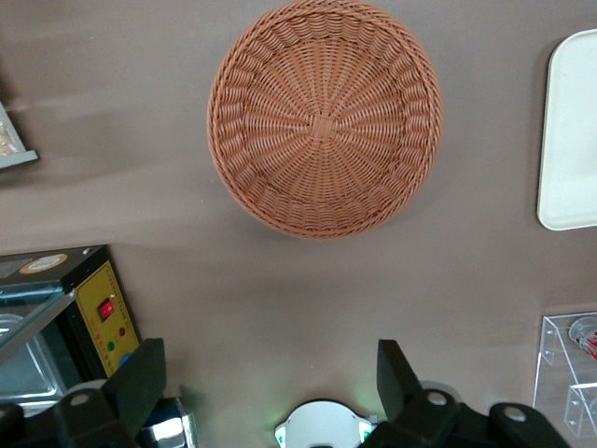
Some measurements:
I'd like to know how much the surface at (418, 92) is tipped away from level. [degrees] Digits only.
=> 61
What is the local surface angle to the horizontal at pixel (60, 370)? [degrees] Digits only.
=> 13
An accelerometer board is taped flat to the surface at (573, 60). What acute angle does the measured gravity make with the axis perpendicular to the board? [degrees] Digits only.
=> 0
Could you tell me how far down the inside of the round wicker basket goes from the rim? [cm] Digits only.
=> 4.6
